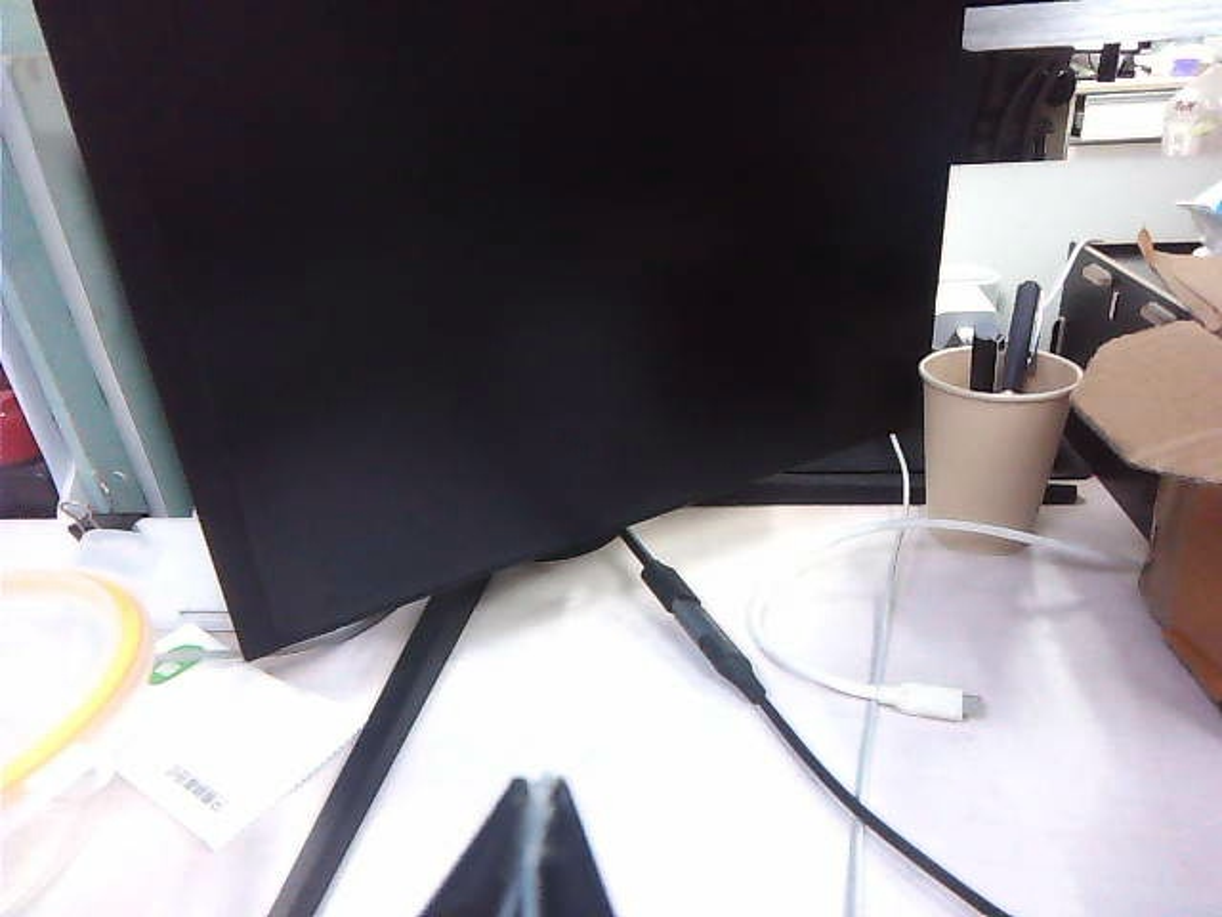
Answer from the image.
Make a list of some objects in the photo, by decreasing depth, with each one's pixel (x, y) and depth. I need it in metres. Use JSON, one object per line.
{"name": "black pen", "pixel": [1028, 297], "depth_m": 0.450}
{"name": "brown paper cup", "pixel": [990, 457], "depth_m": 0.426}
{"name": "black cable", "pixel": [440, 625], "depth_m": 0.411}
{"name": "black cable", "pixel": [663, 581], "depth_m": 0.408}
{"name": "black pen", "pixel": [984, 354], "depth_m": 0.393}
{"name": "white USB cable", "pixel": [909, 698], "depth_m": 0.350}
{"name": "yellow filament coil", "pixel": [98, 593], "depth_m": 0.324}
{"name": "black monitor", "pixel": [422, 297], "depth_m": 0.314}
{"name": "cardboard box", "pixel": [1154, 396], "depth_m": 0.299}

